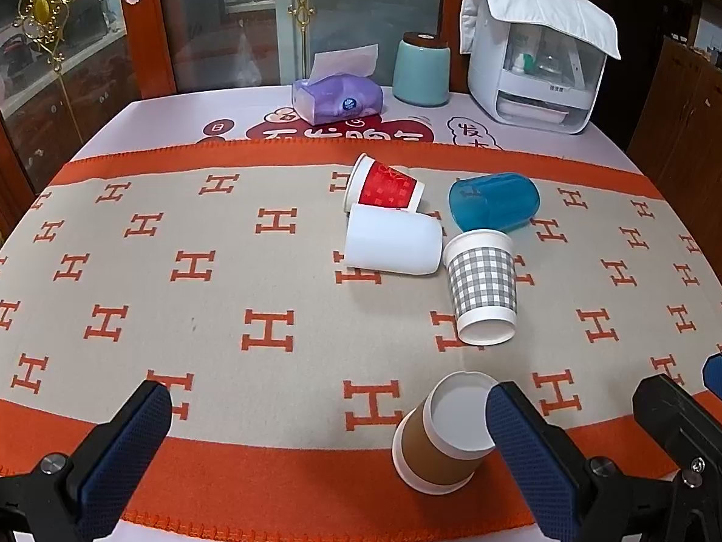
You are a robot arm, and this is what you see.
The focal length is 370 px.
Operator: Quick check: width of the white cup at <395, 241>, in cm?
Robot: 6.1
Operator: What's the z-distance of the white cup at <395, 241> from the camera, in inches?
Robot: 13.6
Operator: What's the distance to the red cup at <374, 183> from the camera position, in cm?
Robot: 38.8
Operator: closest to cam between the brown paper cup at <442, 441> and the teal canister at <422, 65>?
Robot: brown paper cup
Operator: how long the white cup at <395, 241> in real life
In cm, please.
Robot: 9.2
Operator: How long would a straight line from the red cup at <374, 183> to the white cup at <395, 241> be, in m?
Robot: 0.080
